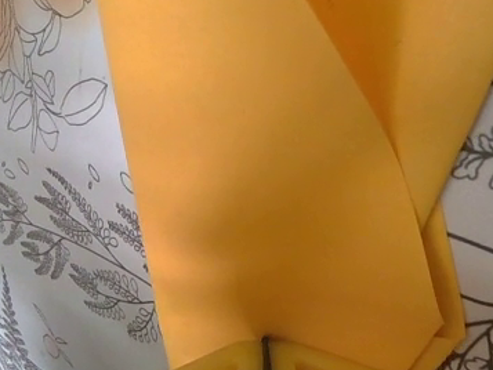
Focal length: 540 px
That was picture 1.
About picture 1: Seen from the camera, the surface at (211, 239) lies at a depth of 0.089 m.
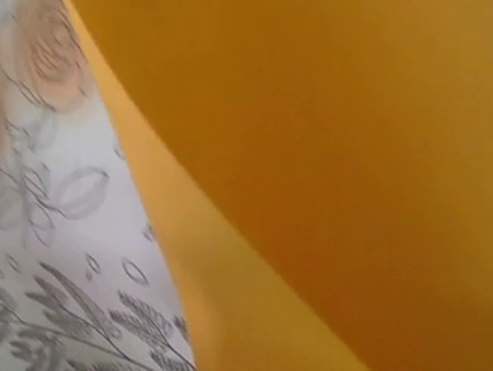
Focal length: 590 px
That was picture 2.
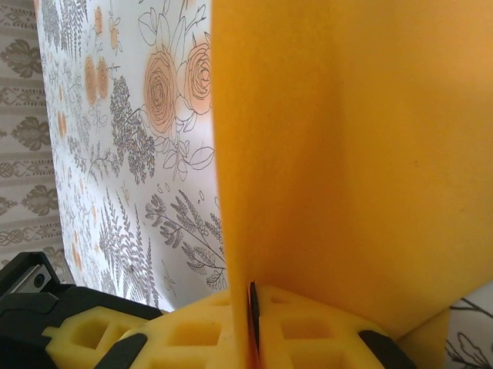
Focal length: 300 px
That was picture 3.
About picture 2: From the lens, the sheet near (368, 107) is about 0.072 m away.
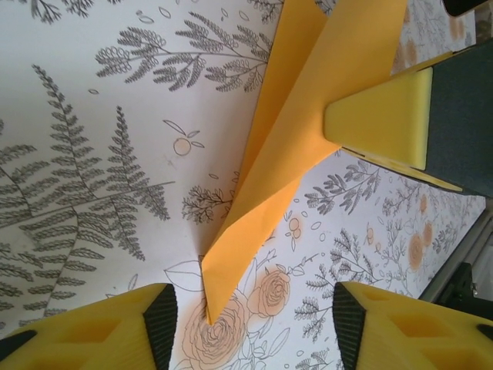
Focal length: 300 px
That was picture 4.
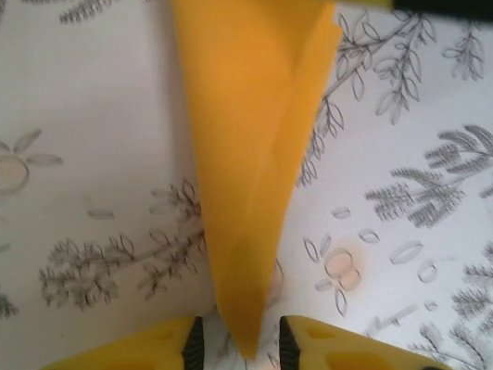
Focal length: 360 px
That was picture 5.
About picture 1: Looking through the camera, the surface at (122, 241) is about 0.119 m away.
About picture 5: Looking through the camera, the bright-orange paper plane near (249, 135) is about 0.087 m away.
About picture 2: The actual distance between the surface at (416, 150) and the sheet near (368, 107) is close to 0.007 m.
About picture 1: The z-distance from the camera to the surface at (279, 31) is 0.068 m.
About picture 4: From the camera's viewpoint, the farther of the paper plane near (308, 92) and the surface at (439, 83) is the paper plane near (308, 92).
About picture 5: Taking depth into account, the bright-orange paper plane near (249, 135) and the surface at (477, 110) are 0.073 m apart.
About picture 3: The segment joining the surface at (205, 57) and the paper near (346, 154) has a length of 0.069 m.
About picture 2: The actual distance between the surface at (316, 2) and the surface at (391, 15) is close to 0.009 m.
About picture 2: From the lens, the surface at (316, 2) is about 0.073 m away.
